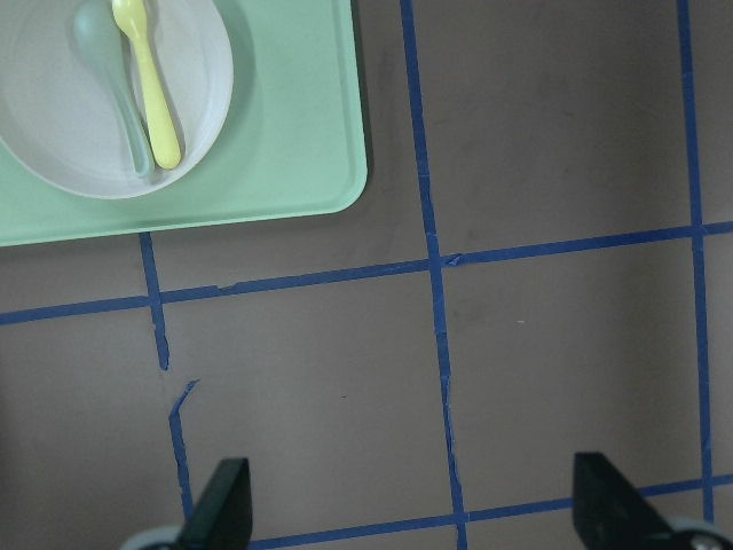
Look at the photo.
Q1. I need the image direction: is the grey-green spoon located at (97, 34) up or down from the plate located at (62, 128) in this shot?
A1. up

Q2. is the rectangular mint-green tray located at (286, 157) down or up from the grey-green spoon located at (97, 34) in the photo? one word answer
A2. down

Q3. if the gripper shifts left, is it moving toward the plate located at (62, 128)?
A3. yes

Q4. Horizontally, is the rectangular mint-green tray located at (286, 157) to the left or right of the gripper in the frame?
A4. left

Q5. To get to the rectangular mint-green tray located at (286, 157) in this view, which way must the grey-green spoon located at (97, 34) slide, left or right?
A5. right

